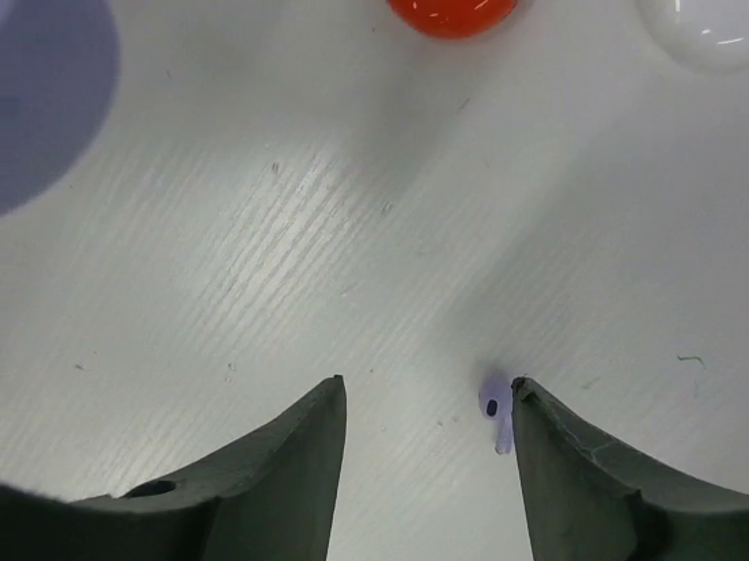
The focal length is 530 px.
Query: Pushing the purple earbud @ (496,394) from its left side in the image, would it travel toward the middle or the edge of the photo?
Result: the edge
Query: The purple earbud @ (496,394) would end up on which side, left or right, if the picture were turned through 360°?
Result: right
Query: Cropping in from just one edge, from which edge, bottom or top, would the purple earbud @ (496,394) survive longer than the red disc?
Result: top
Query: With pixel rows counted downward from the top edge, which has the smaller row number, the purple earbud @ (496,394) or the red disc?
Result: the red disc
